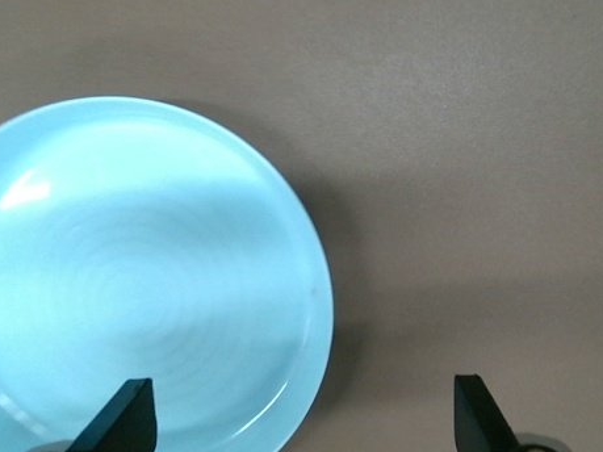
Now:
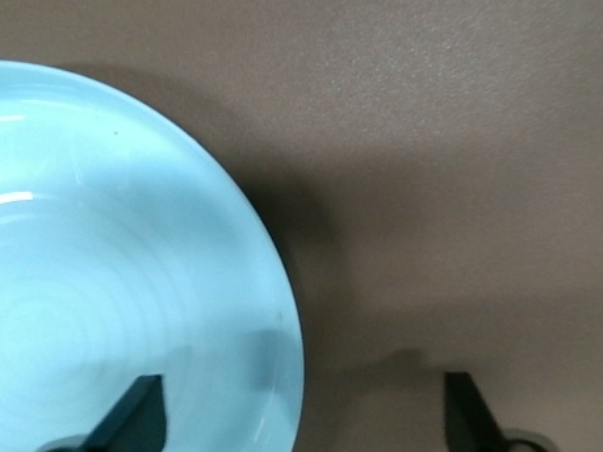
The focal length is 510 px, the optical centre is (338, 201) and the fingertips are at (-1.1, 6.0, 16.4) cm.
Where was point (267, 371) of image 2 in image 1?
[300, 333]
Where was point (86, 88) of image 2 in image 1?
[185, 118]
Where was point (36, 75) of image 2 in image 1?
[151, 107]
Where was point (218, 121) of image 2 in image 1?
[278, 147]
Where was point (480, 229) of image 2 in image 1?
[460, 236]
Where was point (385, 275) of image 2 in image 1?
[392, 264]
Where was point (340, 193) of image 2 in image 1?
[363, 205]
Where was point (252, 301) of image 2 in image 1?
[294, 280]
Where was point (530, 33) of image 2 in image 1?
[502, 100]
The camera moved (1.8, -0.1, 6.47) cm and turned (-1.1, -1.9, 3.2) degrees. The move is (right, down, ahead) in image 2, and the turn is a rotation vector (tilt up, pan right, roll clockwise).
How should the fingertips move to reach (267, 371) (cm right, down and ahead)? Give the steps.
Same point in image 1: (300, 333)
Lens distortion: small
Corrected for the turn = (300, 333) rotated by (1.1, 1.9, -3.2) degrees = (324, 324)
Disparity in x = 324 - 267 = 57 px
Pixels from centre = 324 - 338 = -14 px
Depth = (focal length * move right - pixels from centre * move ahead) / disparity = (510 * 1.8 - (-14) * 6.47) / 57 = (918 - (-90.58)) / 57 = 1008.58 / 57 = 17.7 cm
Right of the camera = (x - centre x) * depth / focal length = (267 - 338) * 17.7 / 510 = -2.5 cm
Down from the camera = (y - centre y) * depth / focal length = (371 - 201) * 17.7 / 510 = 5.9 cm
From the fingertips = (right, down, depth) - fingertips = (-2.5, 5.9, 17.7) - (-1.1, 6.0, 16.4) = (-1.4, -0.1, 1.3) cm
Would the fingertips close on that exact spot? maybe
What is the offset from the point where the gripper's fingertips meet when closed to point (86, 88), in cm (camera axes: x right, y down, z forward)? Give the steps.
Same point in image 1: (185, 118)
Lens distortion: small
Corrected for the turn = (185, 118) rotated by (1.1, 1.9, -3.2) degrees = (198, 117)
Disparity in x = 198 - 86 = 112 px
Pixels from centre = 198 - 338 = -140 px
Depth = (focal length * move right - pixels from centre * move ahead) / disparity = (510 * 1.8 - (-140) * 6.47) / 112 = (918 - (-905.8)) / 112 = 1823.8 / 112 = 16.3 cm
Right of the camera = (x - centre x) * depth / focal length = (86 - 338) * 16.3 / 510 = -8.1 cm
Down from the camera = (y - centre y) * depth / focal length = (88 - 201) * 16.3 / 510 = -3.6 cm
From the fingertips = (right, down, depth) - fingertips = (-8.1, -3.6, 16.3) - (-1.1, 6.0, 16.4) = (-7.0, -9.6, -0.1) cm
Would the fingertips close on that exact spot? no
